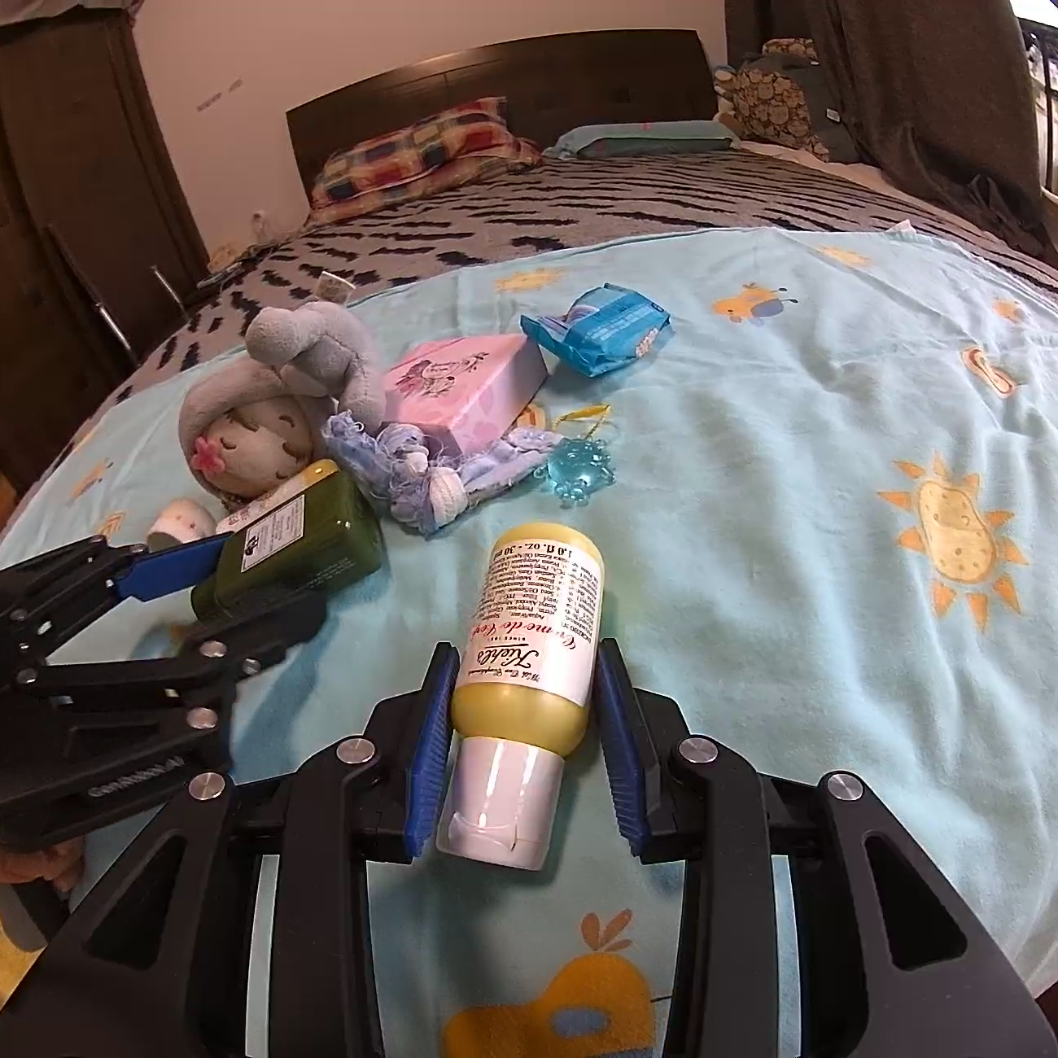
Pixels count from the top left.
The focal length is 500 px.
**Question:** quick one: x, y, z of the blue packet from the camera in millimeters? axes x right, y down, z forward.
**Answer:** (41, -95, 212)

